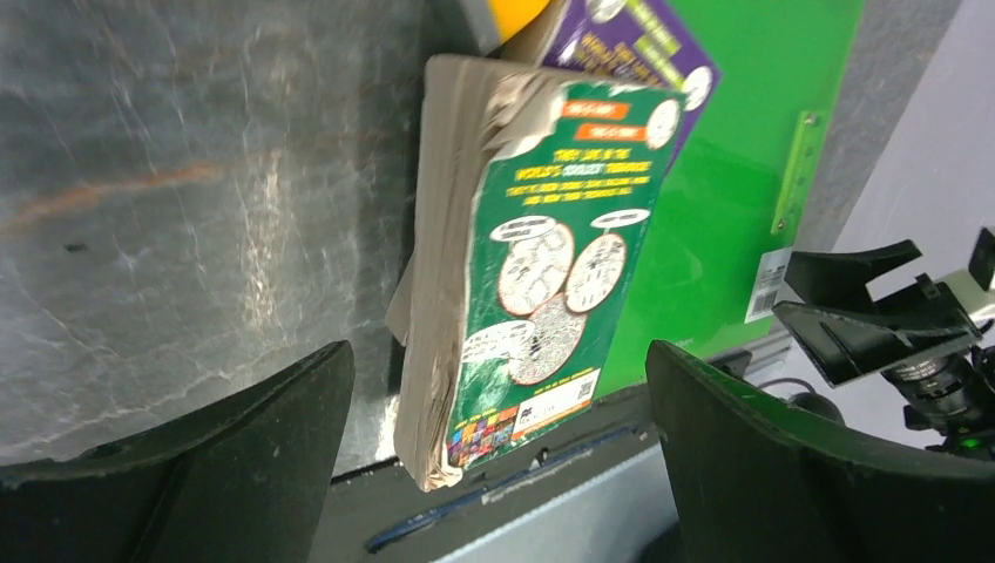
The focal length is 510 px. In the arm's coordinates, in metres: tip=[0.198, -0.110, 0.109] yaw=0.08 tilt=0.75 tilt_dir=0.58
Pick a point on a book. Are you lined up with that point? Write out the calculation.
Book: at (547, 140)
Going straight down, the gripper lands at: (348, 229)
Error right in the image: about 0.060 m
Error up in the image: about 0.040 m
Image right, in the arm's axes = (cos(yaw), sin(yaw)) = (cos(0.08), sin(0.08)) = (0.997, 0.080)
Image up, in the arm's axes = (-sin(yaw), cos(yaw)) = (-0.080, 0.997)
Move = error right * image right + error up * image up = 0.060 * (0.997, 0.080) + 0.040 * (-0.080, 0.997) = (0.057, 0.045) m
Goal = tip + move = (0.198, -0.110) + (0.057, 0.045) = (0.255, -0.065) m
Length of the move = sqrt(0.057^2 + 0.045^2) = 0.073 m
Lined up (within 0.02 m)? 0.073 >= 0.02, so no
